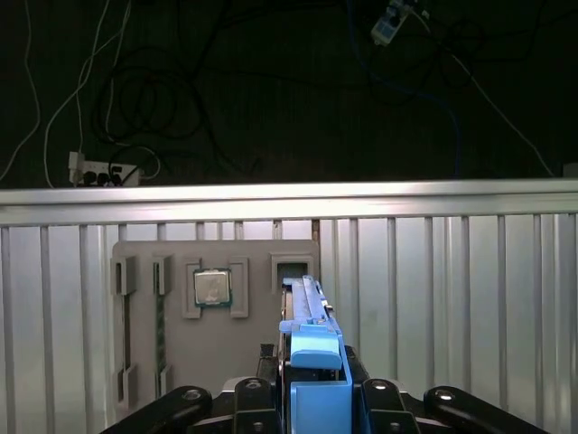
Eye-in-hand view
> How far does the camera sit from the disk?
about 17 centimeters
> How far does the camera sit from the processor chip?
about 35 centimeters
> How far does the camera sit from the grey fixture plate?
about 36 centimeters
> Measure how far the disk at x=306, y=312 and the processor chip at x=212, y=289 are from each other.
about 20 centimeters
